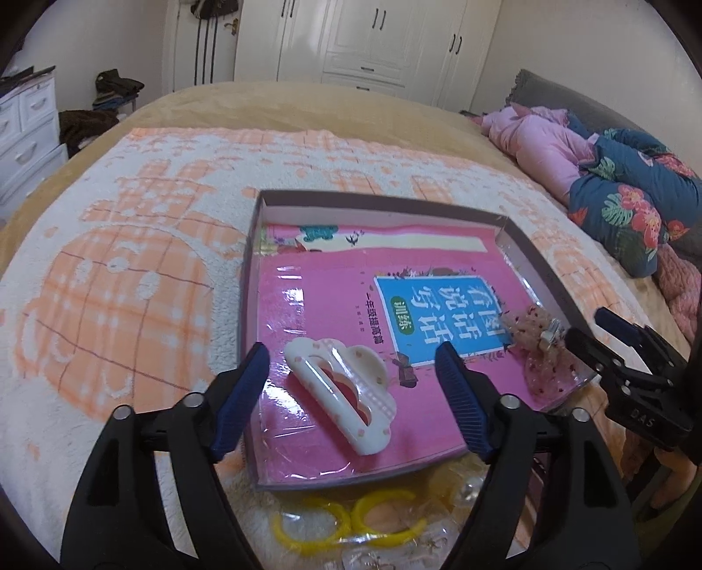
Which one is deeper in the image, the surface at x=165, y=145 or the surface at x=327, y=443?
surface at x=165, y=145

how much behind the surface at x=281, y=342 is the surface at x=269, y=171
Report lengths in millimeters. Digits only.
154

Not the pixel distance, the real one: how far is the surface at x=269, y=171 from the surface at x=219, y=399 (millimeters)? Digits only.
314

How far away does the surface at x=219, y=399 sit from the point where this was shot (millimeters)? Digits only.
73

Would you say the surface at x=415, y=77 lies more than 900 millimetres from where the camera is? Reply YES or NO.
YES

